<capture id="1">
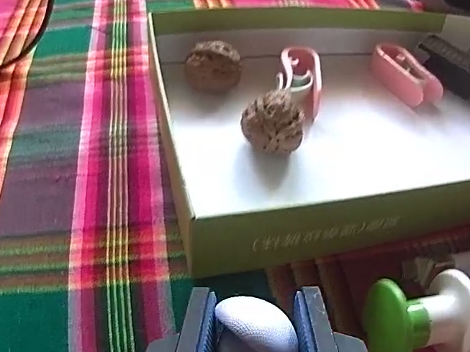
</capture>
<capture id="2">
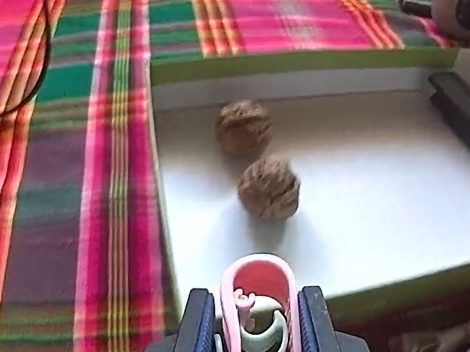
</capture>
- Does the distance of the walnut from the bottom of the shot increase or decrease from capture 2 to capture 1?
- Increase
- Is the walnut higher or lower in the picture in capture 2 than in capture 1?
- Lower
